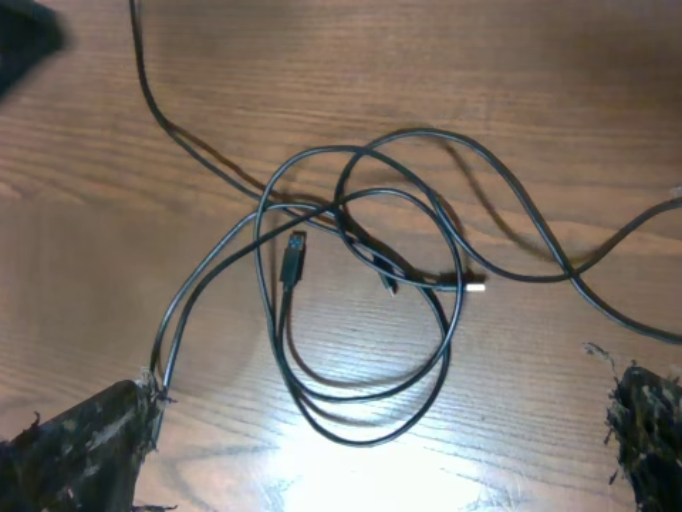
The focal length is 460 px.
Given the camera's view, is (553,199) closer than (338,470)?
Yes

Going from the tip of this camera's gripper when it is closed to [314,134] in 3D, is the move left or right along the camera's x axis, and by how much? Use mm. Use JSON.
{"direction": "left", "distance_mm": 26}

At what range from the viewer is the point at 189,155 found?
15.88 inches

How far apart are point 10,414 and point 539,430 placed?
470 mm

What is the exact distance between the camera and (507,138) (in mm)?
331

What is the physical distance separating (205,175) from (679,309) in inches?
14.74

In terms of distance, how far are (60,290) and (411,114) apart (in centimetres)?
35.2

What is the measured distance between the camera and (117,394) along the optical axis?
0.089 metres

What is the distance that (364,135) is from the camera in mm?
361

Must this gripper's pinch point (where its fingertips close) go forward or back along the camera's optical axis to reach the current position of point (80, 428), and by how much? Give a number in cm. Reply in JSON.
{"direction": "back", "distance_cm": 1.8}

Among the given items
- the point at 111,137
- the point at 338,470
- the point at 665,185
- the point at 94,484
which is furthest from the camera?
the point at 111,137

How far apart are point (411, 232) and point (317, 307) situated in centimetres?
9.5

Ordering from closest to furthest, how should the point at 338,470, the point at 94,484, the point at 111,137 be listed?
the point at 94,484, the point at 338,470, the point at 111,137

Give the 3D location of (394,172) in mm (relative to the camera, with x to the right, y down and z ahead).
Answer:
(42, -64, 353)

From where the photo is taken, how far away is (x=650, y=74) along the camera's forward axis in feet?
1.001

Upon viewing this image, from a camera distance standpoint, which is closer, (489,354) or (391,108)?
(489,354)

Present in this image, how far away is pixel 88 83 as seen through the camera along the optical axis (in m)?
0.434

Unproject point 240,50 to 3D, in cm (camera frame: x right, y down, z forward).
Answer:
(-8.4, -17.3, 39.2)

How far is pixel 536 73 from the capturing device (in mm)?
326

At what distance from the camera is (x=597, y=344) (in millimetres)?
311

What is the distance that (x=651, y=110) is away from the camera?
0.304m

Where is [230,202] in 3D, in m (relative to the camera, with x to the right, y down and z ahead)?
(-0.091, -0.045, 0.391)

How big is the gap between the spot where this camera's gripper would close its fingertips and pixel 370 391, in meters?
0.271

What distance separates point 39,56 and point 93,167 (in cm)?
22.6

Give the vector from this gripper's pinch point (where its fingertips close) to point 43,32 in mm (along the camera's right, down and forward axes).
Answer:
(-149, -142, 135)

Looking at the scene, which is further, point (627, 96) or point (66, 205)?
point (66, 205)

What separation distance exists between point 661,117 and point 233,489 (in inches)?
17.00
